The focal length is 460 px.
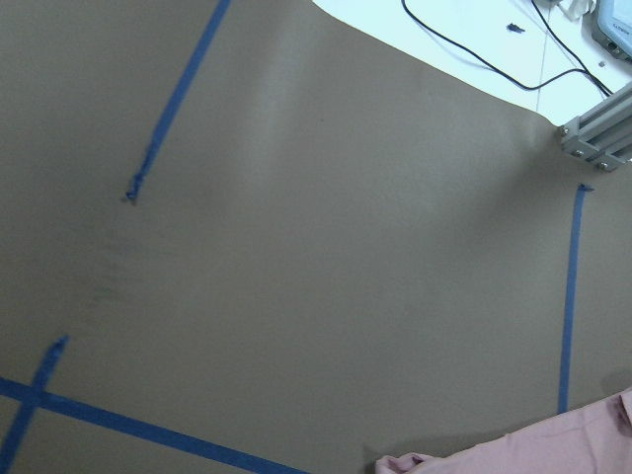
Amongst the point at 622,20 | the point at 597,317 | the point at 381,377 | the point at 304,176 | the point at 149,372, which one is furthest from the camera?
the point at 622,20

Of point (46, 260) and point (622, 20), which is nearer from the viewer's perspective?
point (46, 260)

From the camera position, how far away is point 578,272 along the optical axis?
0.449 meters

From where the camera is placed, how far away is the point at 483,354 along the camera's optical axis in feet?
1.296

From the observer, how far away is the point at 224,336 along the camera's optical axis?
0.341 meters

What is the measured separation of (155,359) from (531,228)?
1.182ft

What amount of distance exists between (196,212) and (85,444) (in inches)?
6.97

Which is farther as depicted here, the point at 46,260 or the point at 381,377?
the point at 381,377

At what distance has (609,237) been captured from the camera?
1.553 feet

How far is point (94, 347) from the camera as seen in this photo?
316 millimetres

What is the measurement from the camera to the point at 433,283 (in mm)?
402

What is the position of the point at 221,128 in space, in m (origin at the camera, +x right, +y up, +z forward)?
(-0.081, 0.094, 0.391)

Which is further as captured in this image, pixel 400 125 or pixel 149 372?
pixel 400 125

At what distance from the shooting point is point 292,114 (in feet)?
1.362

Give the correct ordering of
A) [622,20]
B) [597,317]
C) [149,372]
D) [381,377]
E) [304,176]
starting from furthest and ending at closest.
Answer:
[622,20] > [597,317] > [304,176] > [381,377] > [149,372]

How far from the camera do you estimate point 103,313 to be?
0.324 m

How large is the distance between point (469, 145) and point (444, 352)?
0.682ft

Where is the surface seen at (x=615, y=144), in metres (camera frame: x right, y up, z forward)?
(0.301, 0.096, 0.460)

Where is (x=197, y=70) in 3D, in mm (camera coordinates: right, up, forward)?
(-104, 148, 402)

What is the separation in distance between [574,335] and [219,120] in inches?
14.78

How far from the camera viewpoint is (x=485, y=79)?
64.4cm

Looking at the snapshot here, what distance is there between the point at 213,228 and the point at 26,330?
0.475 feet

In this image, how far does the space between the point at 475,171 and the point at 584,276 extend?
14.7cm
